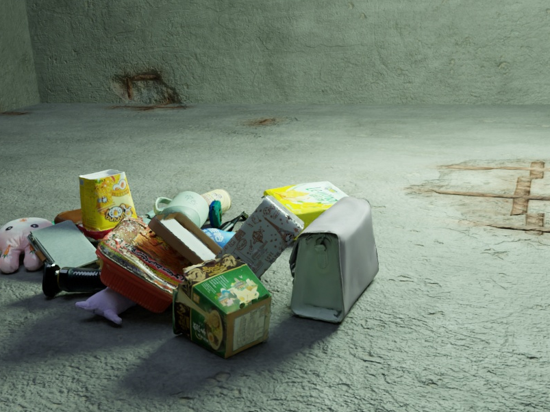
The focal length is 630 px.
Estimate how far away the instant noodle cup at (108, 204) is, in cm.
128.5
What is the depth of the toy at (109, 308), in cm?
101.2
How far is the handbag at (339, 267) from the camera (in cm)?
99.2
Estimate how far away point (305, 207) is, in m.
1.305
